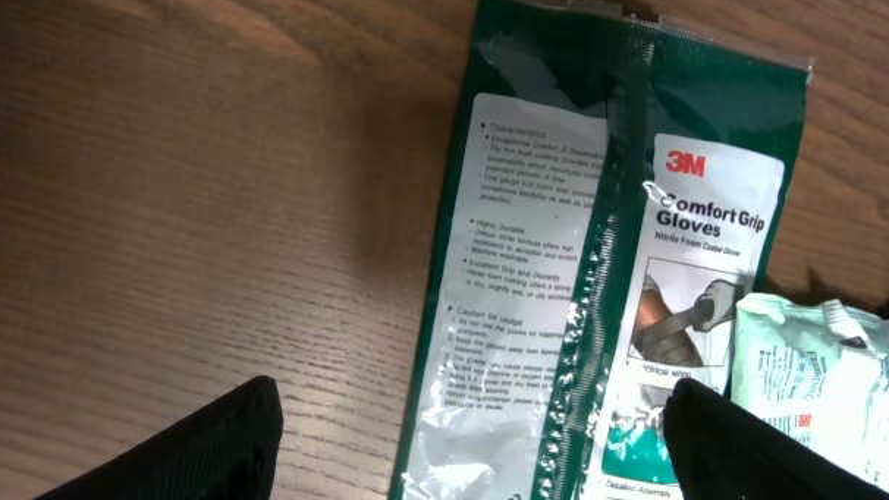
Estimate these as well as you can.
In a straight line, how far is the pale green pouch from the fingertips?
It measures 6.5 in.
